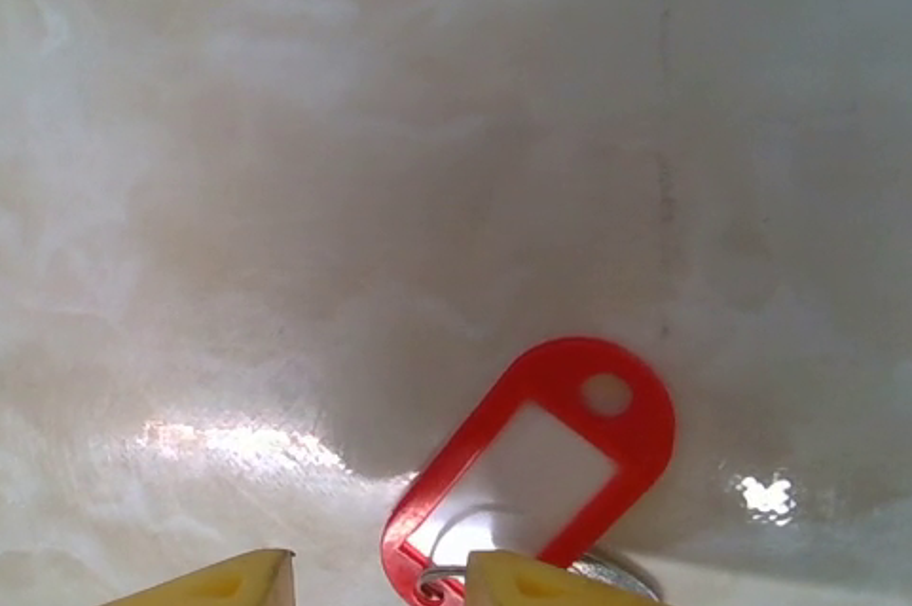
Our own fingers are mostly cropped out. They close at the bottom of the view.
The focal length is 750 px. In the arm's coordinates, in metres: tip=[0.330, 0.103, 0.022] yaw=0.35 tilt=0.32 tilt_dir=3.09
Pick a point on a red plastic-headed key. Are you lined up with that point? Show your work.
Red plastic-headed key: at (537, 476)
Going straight down, the gripper lands at: (408, 522)
Error right in the image: about 0.017 m
Error up in the image: about 0.010 m
Image right, in the arm's axes = (cos(yaw), sin(yaw)) = (cos(0.35), sin(0.35)) = (0.939, 0.343)
Image up, in the arm's axes = (-sin(yaw), cos(yaw)) = (-0.343, 0.939)
Move = error right * image right + error up * image up = 0.017 * (0.939, 0.343) + 0.010 * (-0.343, 0.939) = (0.013, 0.015) m
Goal = tip + move = (0.330, 0.103) + (0.013, 0.015) = (0.343, 0.118) m
Length of the move = sqrt(0.013^2 + 0.015^2) = 0.01985 m
Lined up (within 0.02 m)? 0.01985 < 0.02, so yes
